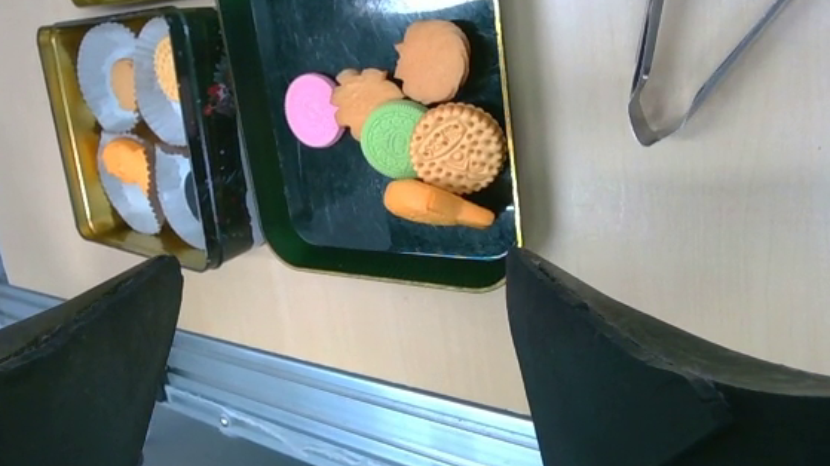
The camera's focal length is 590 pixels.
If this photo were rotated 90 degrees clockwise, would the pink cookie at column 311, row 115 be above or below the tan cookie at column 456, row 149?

above

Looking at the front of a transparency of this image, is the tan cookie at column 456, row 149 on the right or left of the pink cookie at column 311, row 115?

right

